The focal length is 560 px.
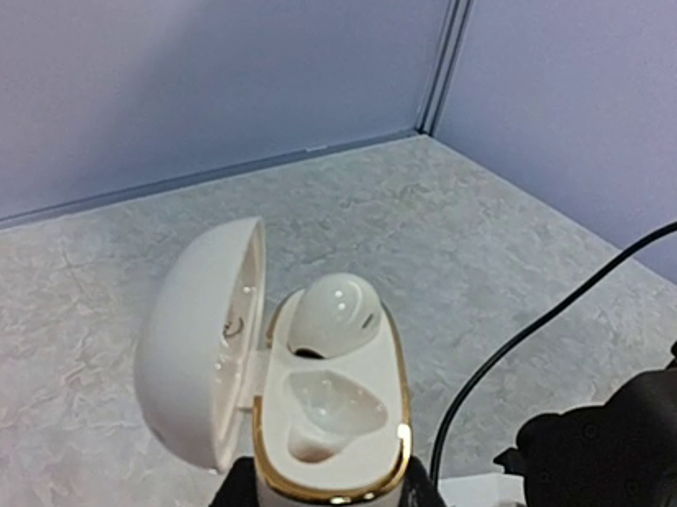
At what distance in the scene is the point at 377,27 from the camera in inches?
31.95

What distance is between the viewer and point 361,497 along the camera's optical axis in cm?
6.9

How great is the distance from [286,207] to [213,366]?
2.008 ft

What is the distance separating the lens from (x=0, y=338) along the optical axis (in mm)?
409

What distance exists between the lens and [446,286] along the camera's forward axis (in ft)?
2.023

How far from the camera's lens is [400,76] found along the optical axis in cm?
92.3

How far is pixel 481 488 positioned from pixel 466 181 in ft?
2.090

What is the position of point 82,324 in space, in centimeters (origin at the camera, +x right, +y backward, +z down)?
(-22.1, -45.0, 6.5)

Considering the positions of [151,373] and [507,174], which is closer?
[151,373]

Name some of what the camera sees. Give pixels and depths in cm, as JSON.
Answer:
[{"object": "seated bud", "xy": [338, 309], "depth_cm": 9.4}, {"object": "open case", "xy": [327, 450], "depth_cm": 7.4}]

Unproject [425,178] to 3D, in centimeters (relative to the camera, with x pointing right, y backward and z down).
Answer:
(13.2, -83.7, -11.3)

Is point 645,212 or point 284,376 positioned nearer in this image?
point 284,376

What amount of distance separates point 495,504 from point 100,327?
346mm

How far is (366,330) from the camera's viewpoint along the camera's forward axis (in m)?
0.093

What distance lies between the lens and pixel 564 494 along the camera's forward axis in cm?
18.3

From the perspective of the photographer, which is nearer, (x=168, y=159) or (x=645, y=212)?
(x=168, y=159)

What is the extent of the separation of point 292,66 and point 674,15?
57.3cm

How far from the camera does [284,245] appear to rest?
0.613 m
